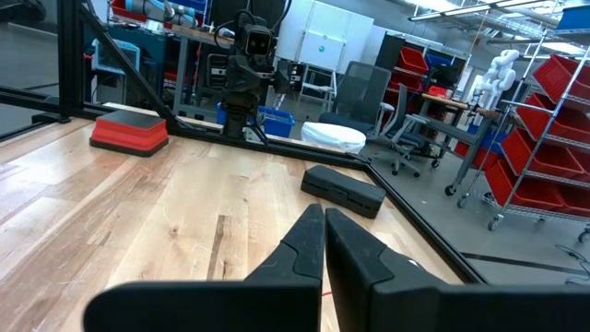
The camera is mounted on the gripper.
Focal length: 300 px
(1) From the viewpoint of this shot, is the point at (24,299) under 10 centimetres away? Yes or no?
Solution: no
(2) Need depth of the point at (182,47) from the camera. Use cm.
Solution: 220
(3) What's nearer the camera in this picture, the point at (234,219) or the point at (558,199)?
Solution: point at (234,219)
